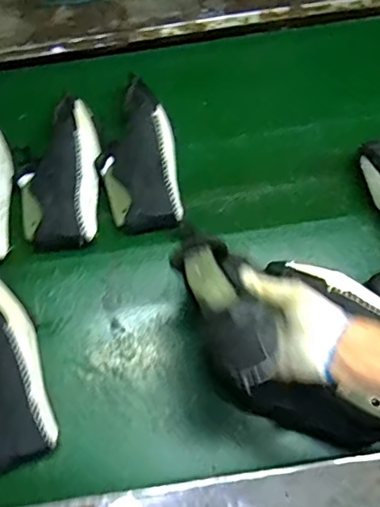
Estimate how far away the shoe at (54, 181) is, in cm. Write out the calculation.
Edge pixels: (68, 93), (60, 250)
Physical size parallel to the image plane ≈ 26.9 cm
Apparent size = sqrt((68 - 60)^2 + (250 - 93)^2) = 157 px
Focal length ≈ 500 px
Depth = focal length * physical size / apparent size = 500 * 26.9 / 157 = 85.7 cm
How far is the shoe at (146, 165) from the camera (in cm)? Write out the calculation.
Edge pixels: (132, 77), (152, 232)
Physical size parallel to the image plane ≈ 27.1 cm
Apparent size = sqrt((152 - 132)^2 + (232 - 77)^2) = 156 px
Depth = focal length * physical size / apparent size = 500 * 27.1 / 156 = 86.9 cm
